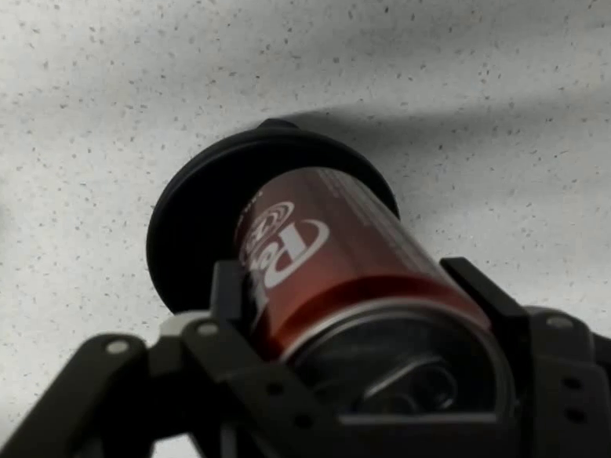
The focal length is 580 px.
Input: Between point (445, 266) and point (278, 25), which is nearer the lens?
Output: point (445, 266)
Input: Say whether point (131, 363) sits closer to the lens than point (137, 279) does.
Output: yes
Input: Find the distance between point (591, 41) and the camera.
Output: 0.309m
Input: Need the closer of point (315, 67) and point (40, 423) to the camera.
Output: point (40, 423)
Input: Say how far point (315, 67) is from point (137, 279).
Output: 0.160m
Input: How much distance lies between point (40, 423) and point (131, 363), point to point?
Output: 0.021m
